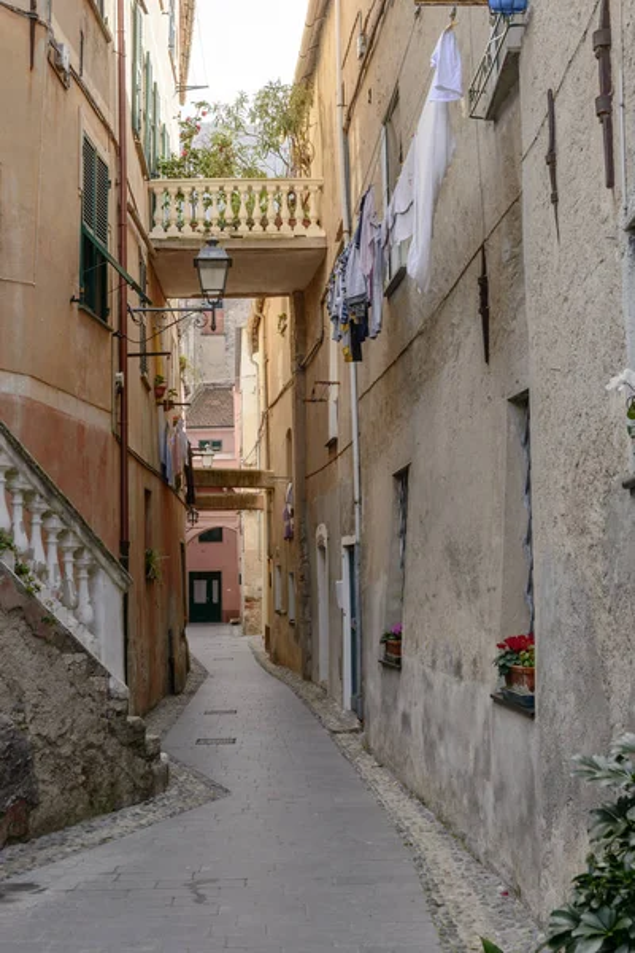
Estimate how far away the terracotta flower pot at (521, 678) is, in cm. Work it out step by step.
Opposite edges: (504, 679), (535, 679)
Real span ≈ 16.7 cm
Apparent span = 535 - 504 = 31 px
Focal length ≈ 1180 px
Distance from the camera = focal length · real span / apparent span = 1180 · 16.7 / 31 = 635.7 cm
